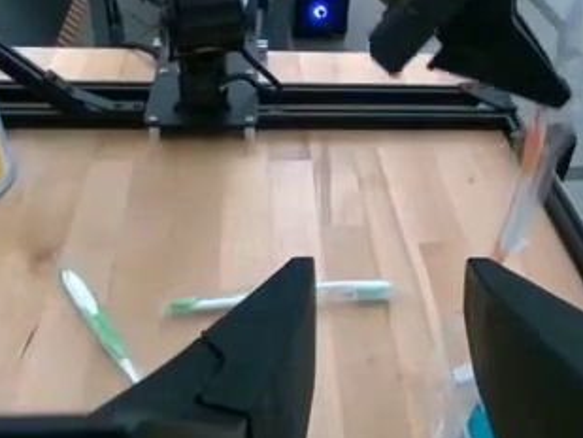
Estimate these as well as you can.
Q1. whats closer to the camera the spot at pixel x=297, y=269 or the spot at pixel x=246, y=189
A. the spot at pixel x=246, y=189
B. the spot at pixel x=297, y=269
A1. B

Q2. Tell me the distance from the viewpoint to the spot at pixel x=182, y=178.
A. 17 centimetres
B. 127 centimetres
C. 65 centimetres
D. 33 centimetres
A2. C

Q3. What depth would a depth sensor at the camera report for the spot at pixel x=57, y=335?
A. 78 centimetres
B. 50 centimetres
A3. B

